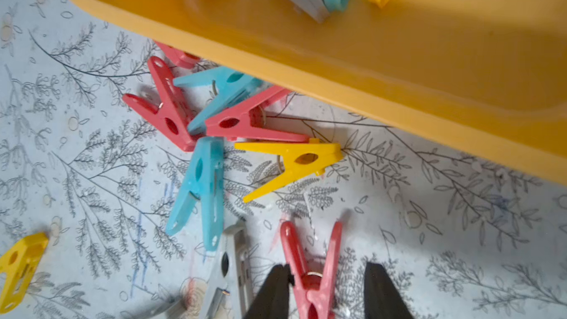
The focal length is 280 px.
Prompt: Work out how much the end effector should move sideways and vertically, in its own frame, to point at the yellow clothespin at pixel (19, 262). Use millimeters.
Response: 204 to the left and 74 down

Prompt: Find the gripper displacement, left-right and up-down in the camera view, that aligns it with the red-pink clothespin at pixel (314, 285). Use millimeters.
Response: 6 to the left and 46 down

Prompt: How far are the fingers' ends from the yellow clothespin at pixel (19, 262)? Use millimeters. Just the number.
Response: 226

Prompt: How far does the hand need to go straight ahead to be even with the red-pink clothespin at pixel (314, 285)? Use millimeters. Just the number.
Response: 30

